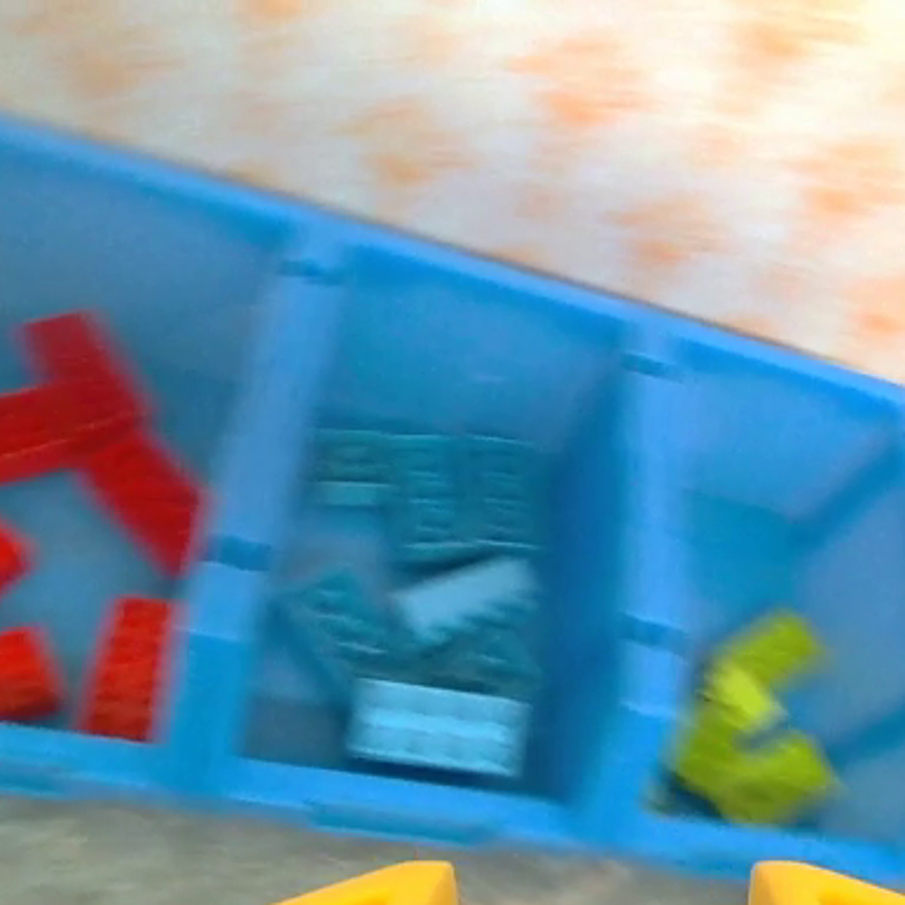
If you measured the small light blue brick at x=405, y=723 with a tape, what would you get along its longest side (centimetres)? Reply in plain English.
In the real world, the longest dimension of the small light blue brick at x=405, y=723 is about 6.8 cm.
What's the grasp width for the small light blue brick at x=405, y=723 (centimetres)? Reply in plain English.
The small light blue brick at x=405, y=723 is roughly 3.1 cm across.
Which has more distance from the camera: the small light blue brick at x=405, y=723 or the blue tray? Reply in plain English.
Of the blue tray and the small light blue brick at x=405, y=723, the one with the larger depth is the blue tray.
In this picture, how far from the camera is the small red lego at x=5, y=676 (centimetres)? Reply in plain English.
In camera coordinates, the small red lego at x=5, y=676 has a depth of 34.6 cm.
